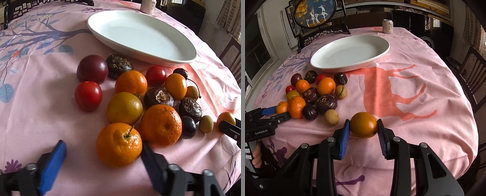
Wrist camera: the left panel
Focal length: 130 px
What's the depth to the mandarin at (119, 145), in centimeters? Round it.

9 centimeters

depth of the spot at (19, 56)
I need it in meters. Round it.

0.18 meters

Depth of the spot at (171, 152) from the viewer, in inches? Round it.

5 inches

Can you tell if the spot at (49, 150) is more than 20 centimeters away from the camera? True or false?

false

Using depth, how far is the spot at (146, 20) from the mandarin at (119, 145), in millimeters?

375 millimeters

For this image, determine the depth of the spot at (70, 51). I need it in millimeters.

206 millimeters

